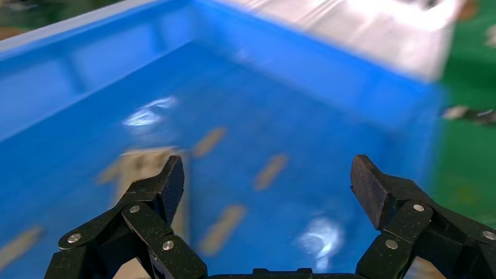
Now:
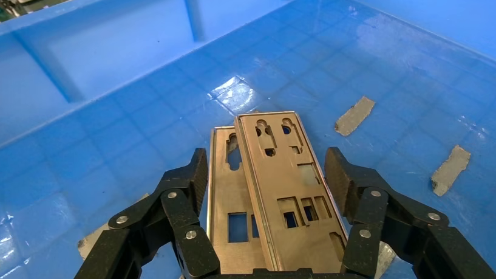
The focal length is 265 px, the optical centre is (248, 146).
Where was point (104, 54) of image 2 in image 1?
out of view
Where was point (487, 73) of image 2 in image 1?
[303, 101]
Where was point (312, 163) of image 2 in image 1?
hidden
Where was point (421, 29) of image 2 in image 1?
[263, 71]
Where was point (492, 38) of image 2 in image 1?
[301, 77]
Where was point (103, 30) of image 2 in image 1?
out of view
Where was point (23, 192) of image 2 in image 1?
out of view
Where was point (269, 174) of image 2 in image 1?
hidden
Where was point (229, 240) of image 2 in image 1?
hidden
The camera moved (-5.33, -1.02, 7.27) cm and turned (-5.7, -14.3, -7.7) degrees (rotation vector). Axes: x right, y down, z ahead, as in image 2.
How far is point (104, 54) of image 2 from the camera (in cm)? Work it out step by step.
In image 1: out of view, so can't triangulate
Estimated depth ≈ 20.7 cm
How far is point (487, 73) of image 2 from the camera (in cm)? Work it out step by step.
In image 1: (303, 101)
Lens distortion: small
Corrected for the turn = (303, 101) rotated by (5.7, 14.3, 7.7) degrees = (388, 81)
Parallax in x = 388 - 487 = -99 px
Pixels from centre = 388 - 248 = 140 px
Depth = (focal length × move right - pixels from centre × move ahead) / parallax = (265 × (-5.33) - 140 × 7.27) / (-99) = (-1412.45 - 1017.8) / (-99) = -2430.25 / (-99) = 24.5 cm
